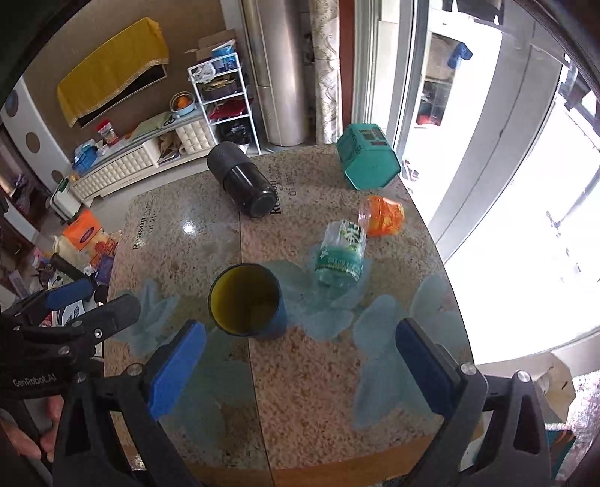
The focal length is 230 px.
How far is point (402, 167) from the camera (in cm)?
118.8
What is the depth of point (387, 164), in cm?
36.5
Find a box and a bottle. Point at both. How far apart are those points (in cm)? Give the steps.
Box: pixel (369, 163), depth ~ 36.2 cm
Bottle: pixel (338, 268), depth ~ 28.3 cm
Gap across the image ~ 18.8 cm
Depth gap = 36.2 - 28.3 = 7.9 cm
Distance = sqrt(gap across the image**2 + depth gap**2) = sqrt(18.8**2 + 7.9**2) = 20.4 cm
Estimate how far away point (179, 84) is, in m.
1.259
